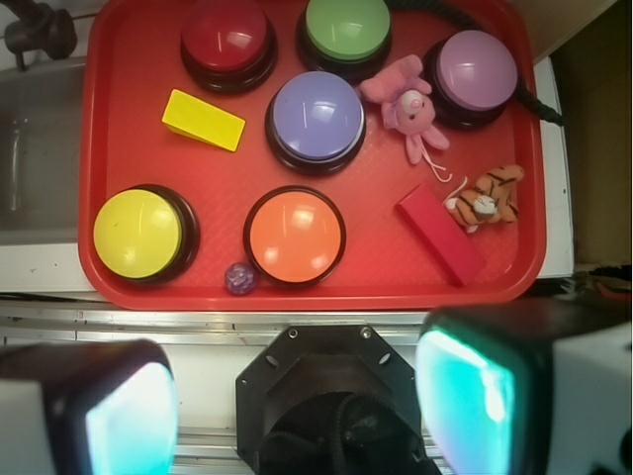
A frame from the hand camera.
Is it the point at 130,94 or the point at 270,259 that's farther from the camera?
the point at 130,94
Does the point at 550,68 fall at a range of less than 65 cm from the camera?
yes
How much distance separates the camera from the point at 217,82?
28.8 cm
